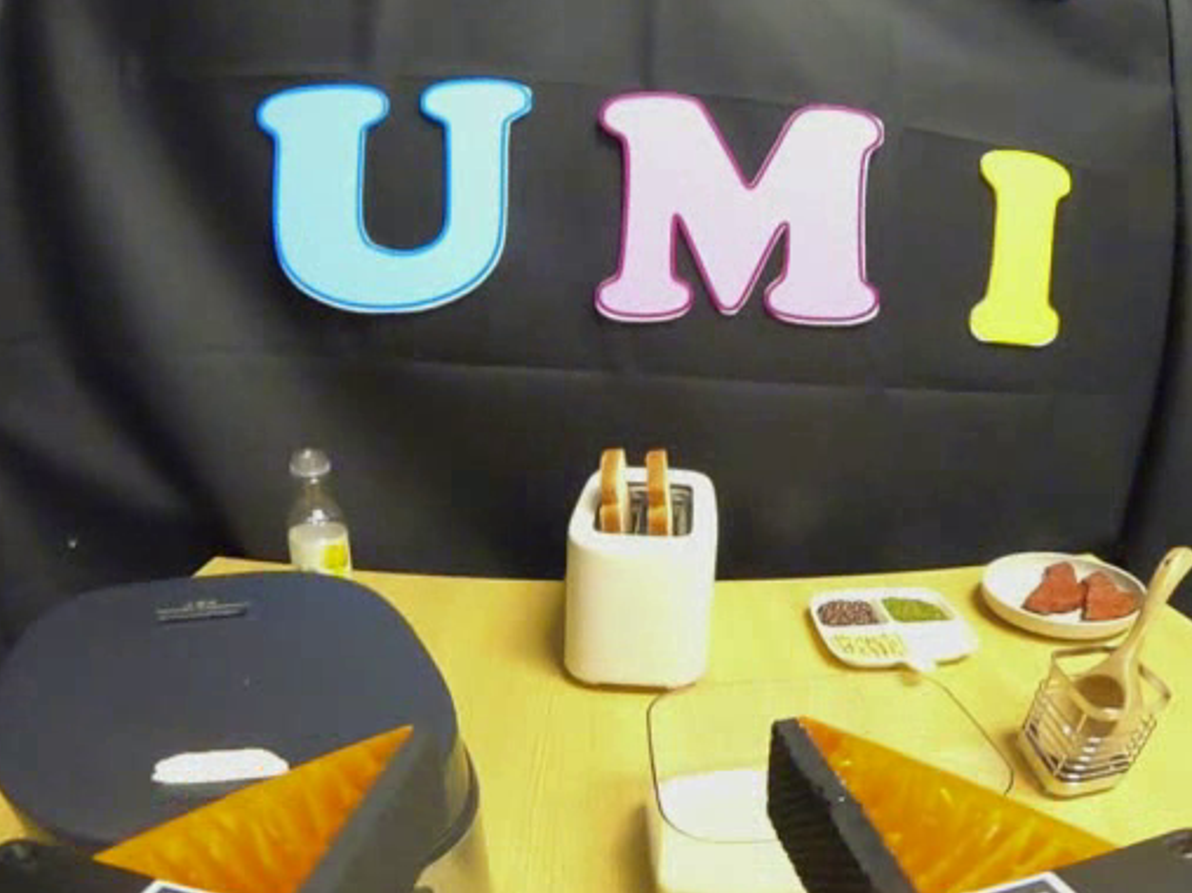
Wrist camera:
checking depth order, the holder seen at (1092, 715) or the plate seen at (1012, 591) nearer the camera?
the holder
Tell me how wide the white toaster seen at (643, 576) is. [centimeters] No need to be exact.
About 12 centimeters across.
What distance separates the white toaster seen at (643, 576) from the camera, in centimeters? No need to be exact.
I'd estimate 56 centimeters.
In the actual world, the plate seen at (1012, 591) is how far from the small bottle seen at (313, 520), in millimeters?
Looks like 747 millimeters.
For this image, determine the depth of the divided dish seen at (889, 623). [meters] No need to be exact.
0.67 meters or so.
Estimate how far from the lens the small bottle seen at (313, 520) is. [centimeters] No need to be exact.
70 centimeters or so.
